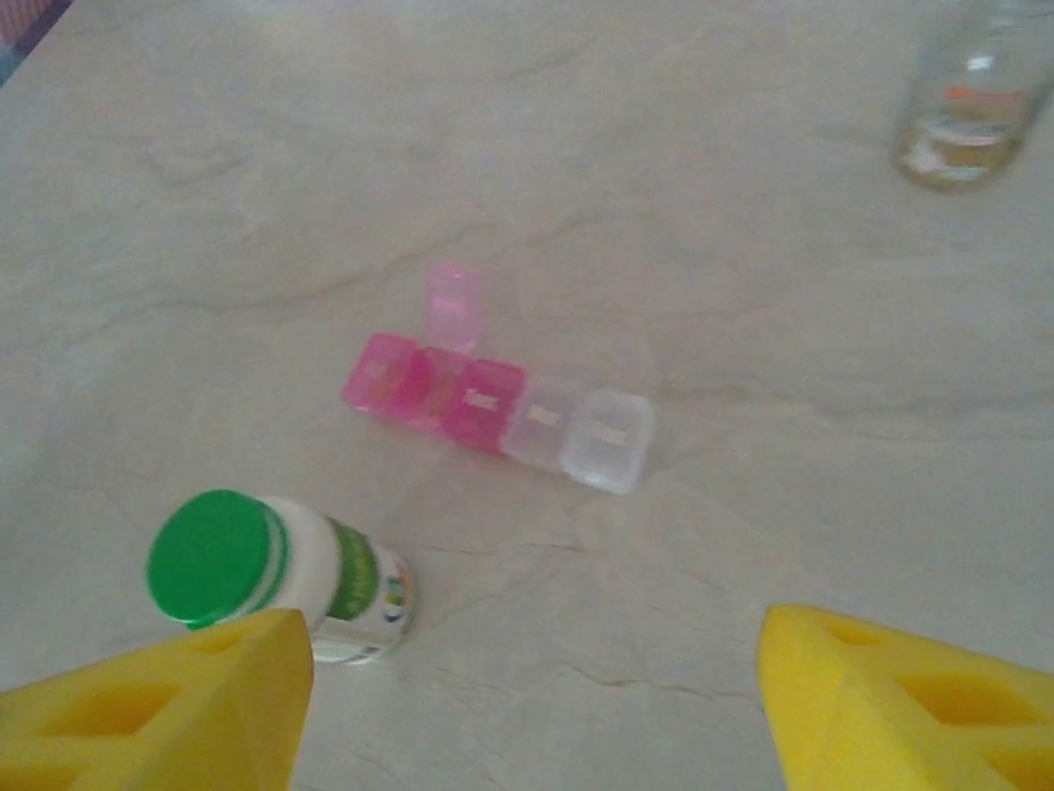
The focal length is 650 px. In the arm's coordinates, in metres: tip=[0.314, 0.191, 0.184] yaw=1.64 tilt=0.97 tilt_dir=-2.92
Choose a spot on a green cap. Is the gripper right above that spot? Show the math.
Green cap: pixel (208, 557)
Where the gripper would land: (634, 703)
Error right in the picture: about -0.114 m
Error up in the picture: about 0.037 m
Picture right, in the arm's axes = (cos(yaw), sin(yaw)) = (cos(1.64), sin(1.64)) = (-0.069, 0.998)
Picture up, in the arm's axes = (-sin(yaw), cos(yaw)) = (-0.998, -0.069)
Move = error right * picture right + error up * picture up = -0.114 * (-0.069, 0.998) + 0.037 * (-0.998, -0.069) = (-0.029, -0.116) m
Target = tip + move = (0.314, 0.191) + (-0.029, -0.116) = (0.285, 0.075) m
Length of the move = sqrt((-0.029)^2 + (-0.116)^2) = 0.120 m
Lined up (within 0.02 m)? 0.120 >= 0.02, so no
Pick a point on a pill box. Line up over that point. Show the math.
Pill box: pixel (494, 409)
Where the gripper would land: (634, 703)
Error right in the picture: about -0.048 m
Error up in the picture: about 0.117 m
Picture right, in the arm's axes = (cos(yaw), sin(yaw)) = (cos(1.64), sin(1.64)) = (-0.069, 0.998)
Picture up, in the arm's axes = (-sin(yaw), cos(yaw)) = (-0.998, -0.069)
Move = error right * picture right + error up * picture up = -0.048 * (-0.069, 0.998) + 0.117 * (-0.998, -0.069) = (-0.113, -0.056) m
Target = tip + move = (0.314, 0.191) + (-0.113, -0.056) = (0.201, 0.135) m
Length of the move = sqrt((-0.113)^2 + (-0.056)^2) = 0.126 m
Lined up before the move (within 0.02 m)? 0.126 >= 0.02, so no
